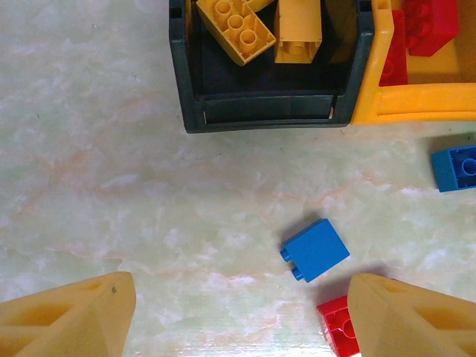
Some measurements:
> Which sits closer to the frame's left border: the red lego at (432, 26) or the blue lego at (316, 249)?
the blue lego
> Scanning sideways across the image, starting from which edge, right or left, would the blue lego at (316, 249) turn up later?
left
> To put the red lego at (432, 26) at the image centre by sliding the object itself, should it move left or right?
left
